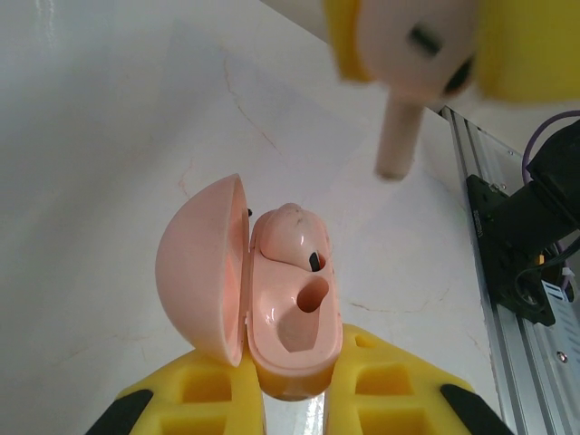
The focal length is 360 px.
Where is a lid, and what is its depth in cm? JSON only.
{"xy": [202, 253], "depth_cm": 6.8}
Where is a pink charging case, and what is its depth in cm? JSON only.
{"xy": [220, 287], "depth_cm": 6.3}
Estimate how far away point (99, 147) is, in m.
0.228
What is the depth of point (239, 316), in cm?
7.3
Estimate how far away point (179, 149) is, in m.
0.259
